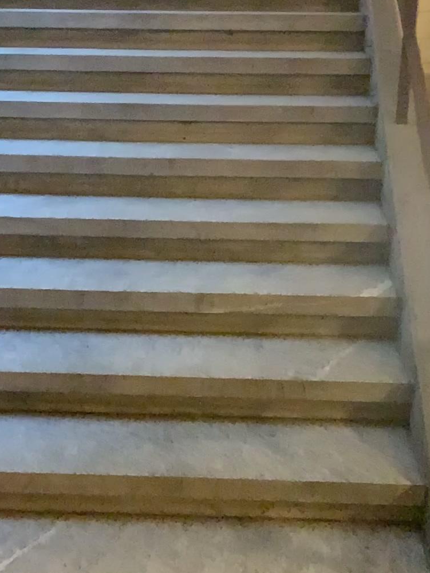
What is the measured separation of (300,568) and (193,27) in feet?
9.28

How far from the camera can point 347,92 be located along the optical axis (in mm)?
3908

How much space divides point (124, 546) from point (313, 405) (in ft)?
2.29

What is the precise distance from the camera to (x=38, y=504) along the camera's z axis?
7.97 ft

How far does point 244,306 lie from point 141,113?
1229 mm

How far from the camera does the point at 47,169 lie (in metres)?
3.46

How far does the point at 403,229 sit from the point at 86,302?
1.04 m

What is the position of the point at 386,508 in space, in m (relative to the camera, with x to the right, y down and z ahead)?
(0.46, 0.59, 2.39)

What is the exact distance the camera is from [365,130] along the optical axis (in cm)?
367

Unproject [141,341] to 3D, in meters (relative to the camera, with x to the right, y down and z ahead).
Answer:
(-0.23, 0.17, 2.82)

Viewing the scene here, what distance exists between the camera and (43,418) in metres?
2.64

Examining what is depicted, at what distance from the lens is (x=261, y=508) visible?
242cm

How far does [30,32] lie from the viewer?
424cm

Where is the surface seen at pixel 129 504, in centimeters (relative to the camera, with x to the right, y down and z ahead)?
(-23, 59, 242)

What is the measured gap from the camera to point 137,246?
319 cm

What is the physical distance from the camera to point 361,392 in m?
2.63
